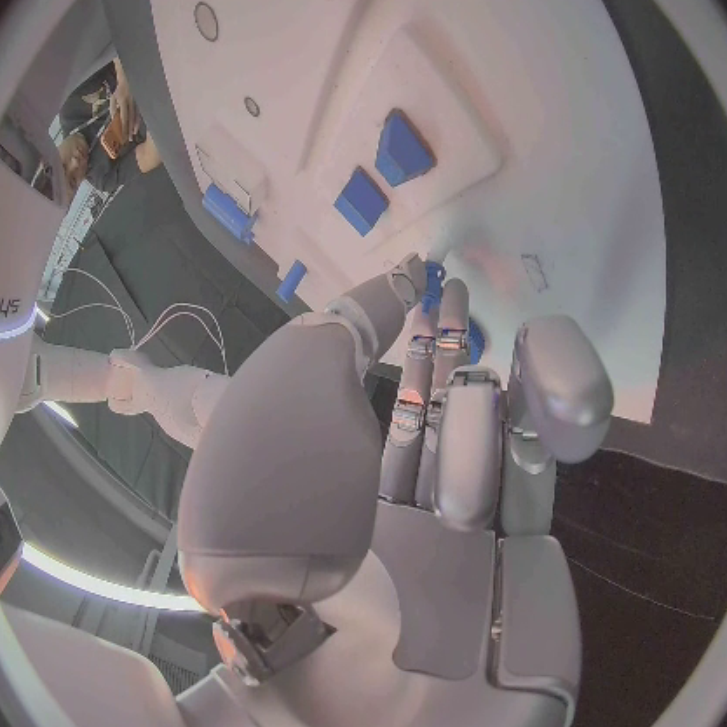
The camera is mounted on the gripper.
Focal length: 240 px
What's the distance to the spot at x=159, y=316 from the camera position? In mm, please. Leave out the unit.
1031

depth of the spot at x=473, y=218
In mm, please. Leave out the unit.
97

Figure out the depth difference between the spot at x=281, y=267 and the closer spot at x=389, y=164
In mm, please. Leave out the unit.
256

Camera distance of the spot at x=192, y=325? In mm, please. Leave out the unit.
1167

Guess how far the spot at x=243, y=333 is from the lens. In mm, please. Leave out the unit.
1290

